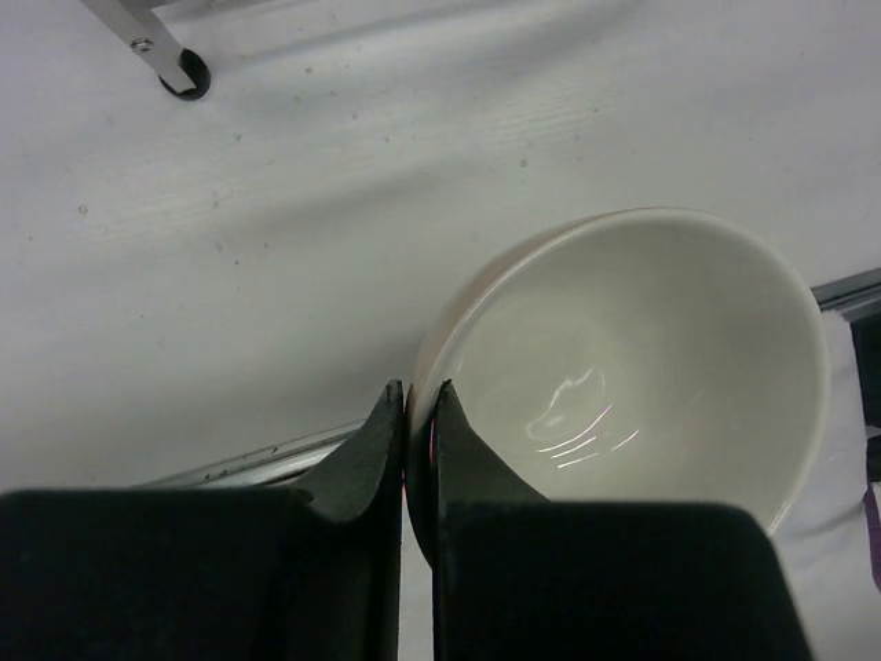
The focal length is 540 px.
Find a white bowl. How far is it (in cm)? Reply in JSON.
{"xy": [635, 357], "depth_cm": 17.6}
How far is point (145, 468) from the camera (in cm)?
28.8
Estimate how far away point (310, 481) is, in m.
0.087
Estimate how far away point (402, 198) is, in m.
0.289
